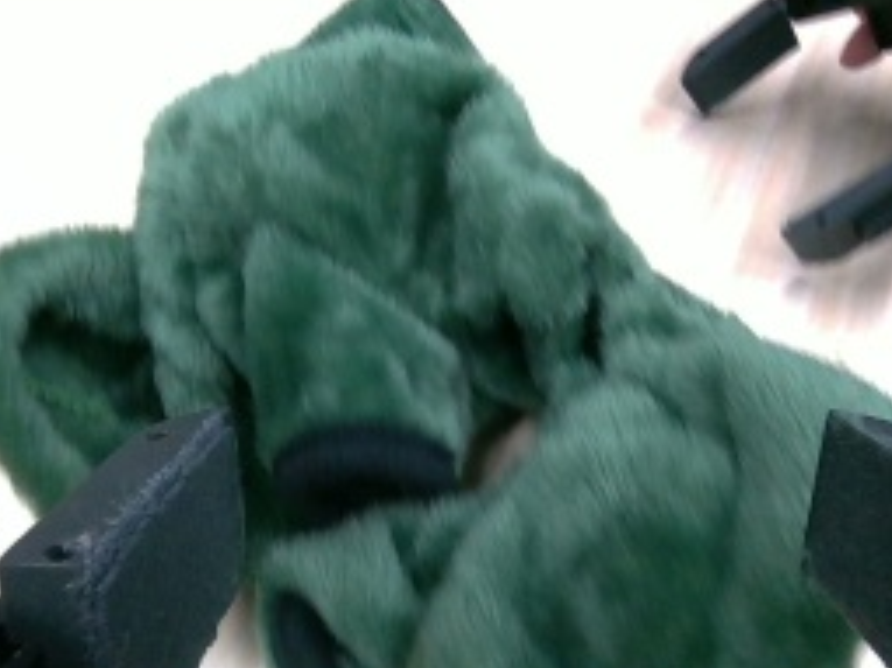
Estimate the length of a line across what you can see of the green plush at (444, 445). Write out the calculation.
Physical size ~ 12.0 cm
Edges: (270, 644), (626, 239)
Apparent size = sqrt((626 - 270)**2 + (644 - 239)**2) = 539 px
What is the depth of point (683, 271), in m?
0.250
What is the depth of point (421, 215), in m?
0.182
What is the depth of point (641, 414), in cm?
15.0
